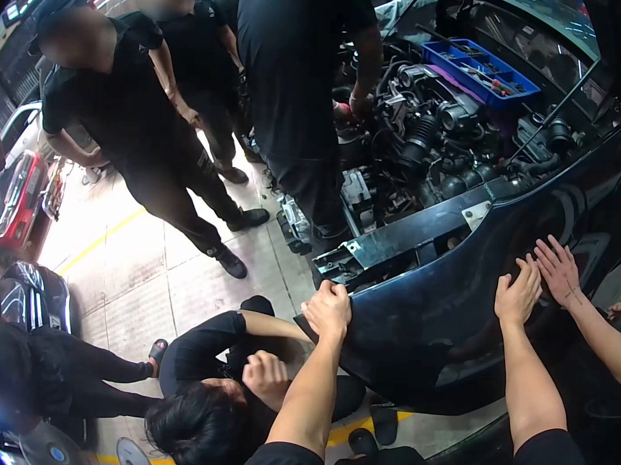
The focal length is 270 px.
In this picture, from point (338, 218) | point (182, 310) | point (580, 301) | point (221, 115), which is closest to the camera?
point (580, 301)

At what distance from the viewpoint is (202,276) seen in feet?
5.342

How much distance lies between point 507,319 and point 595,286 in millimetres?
518

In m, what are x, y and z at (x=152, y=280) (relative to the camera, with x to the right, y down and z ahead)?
(-1.147, 0.331, 1.690)

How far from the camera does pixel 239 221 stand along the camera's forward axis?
162.5 centimetres

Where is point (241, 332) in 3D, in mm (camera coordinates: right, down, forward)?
(-247, 339, 868)

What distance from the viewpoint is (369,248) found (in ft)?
2.001

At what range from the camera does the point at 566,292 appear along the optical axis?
392 millimetres

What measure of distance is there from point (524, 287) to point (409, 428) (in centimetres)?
111.3

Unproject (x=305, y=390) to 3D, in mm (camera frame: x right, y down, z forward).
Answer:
(-15, 219, 334)

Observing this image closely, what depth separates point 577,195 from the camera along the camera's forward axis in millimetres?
627

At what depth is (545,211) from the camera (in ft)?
2.207

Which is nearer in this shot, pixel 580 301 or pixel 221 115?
pixel 580 301

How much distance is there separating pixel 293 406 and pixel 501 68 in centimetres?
139.3

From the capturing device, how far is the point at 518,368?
301mm

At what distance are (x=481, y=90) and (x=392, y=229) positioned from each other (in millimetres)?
690

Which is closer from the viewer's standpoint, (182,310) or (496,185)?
(496,185)

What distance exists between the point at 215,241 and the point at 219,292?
320mm

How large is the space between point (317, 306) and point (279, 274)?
3.248 ft

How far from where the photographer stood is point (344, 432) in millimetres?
1091

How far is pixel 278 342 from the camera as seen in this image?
3.795 feet

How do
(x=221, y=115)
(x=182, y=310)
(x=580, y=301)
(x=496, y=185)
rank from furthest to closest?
(x=182, y=310) → (x=221, y=115) → (x=496, y=185) → (x=580, y=301)
